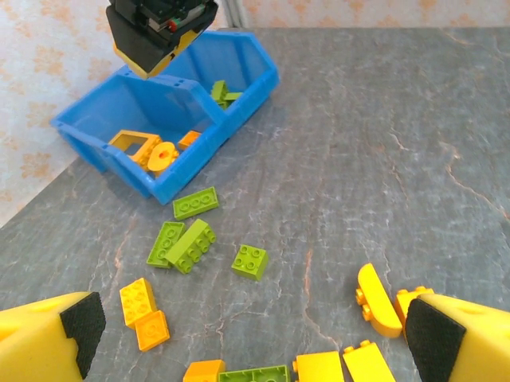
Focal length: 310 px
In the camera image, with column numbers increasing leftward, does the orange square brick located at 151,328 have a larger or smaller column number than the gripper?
larger

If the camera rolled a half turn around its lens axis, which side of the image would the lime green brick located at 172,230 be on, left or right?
right

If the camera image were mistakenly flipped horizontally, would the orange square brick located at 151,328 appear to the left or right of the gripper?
right

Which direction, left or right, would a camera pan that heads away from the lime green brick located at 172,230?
right

